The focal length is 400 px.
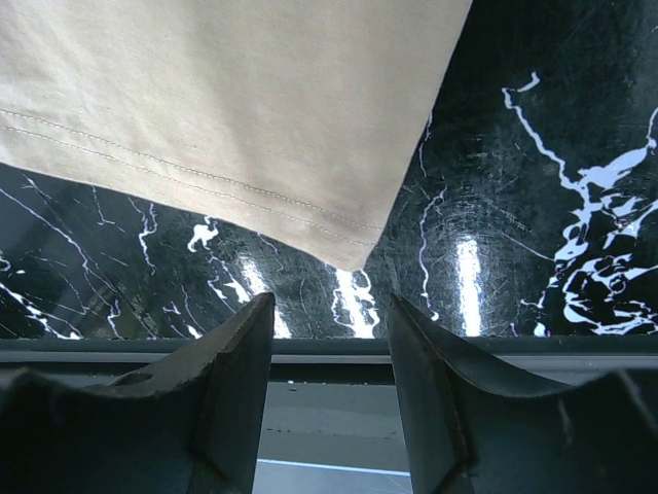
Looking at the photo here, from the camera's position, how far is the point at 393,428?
27.1cm

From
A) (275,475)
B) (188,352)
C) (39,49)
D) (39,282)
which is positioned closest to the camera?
(188,352)

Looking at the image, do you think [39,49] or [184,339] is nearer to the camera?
[39,49]

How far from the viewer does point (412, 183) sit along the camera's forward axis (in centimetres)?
15.0

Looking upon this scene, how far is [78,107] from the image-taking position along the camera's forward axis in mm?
151

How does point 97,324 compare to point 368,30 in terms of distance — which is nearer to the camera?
point 368,30

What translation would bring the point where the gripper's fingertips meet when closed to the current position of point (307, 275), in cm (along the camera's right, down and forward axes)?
(-1.0, -0.8, 4.3)

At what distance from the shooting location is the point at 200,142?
15.3 centimetres

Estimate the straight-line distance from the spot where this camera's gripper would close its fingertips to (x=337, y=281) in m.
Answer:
0.043

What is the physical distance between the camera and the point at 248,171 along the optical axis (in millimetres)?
157

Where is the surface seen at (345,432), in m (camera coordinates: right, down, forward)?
(0.009, 0.130, 0.288)

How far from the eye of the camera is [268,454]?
33.8cm

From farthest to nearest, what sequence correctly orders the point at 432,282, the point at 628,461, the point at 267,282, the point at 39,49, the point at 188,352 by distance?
the point at 267,282 > the point at 432,282 > the point at 39,49 > the point at 188,352 > the point at 628,461

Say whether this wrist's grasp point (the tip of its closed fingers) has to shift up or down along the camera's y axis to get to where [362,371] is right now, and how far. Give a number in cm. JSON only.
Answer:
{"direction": "down", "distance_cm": 5.3}

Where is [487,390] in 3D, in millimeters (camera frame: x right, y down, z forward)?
(23, 21, 61)

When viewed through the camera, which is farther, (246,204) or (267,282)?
(267,282)

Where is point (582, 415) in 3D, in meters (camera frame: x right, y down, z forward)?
(0.024, 0.016, 0.039)

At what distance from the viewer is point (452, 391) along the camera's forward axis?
0.070 m

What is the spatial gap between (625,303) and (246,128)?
170 mm

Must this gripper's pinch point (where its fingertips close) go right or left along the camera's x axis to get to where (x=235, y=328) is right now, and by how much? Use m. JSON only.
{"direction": "left", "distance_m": 0.024}

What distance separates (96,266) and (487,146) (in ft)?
0.674

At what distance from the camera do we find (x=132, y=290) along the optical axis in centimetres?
22.8

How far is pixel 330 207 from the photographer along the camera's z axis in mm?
160

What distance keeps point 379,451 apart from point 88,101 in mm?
282

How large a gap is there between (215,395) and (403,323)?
0.059 metres

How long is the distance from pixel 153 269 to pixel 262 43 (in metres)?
0.135

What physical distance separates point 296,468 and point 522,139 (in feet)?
1.077
